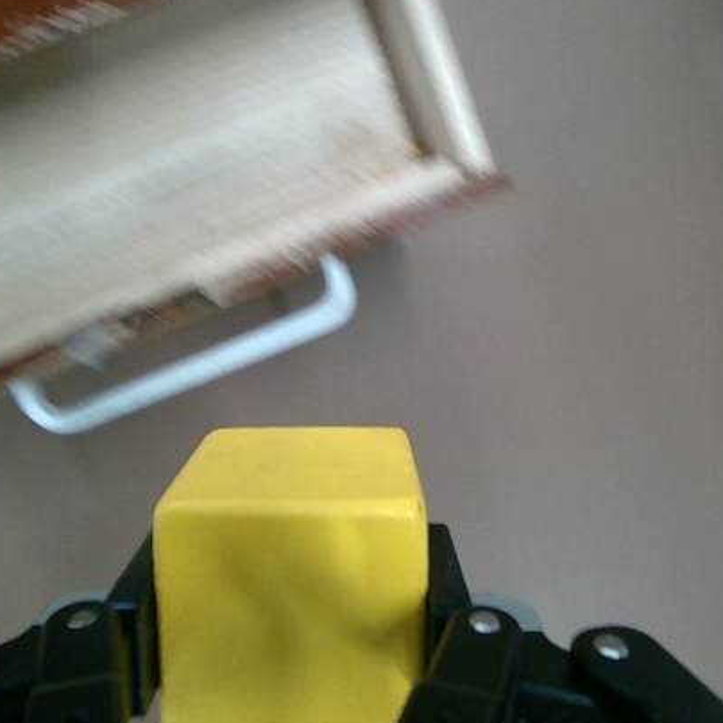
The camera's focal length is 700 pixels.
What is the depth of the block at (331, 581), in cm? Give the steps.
Actual size ≈ 5.0 cm
Edges: (156, 581), (426, 581)
Apparent size = 426 - 156 = 270 px
Depth = focal length * actual size / apparent size = 700 * 5.0 / 270 = 13.0 cm
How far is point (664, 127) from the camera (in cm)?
51.5
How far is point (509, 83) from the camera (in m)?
0.497
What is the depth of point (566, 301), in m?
0.516
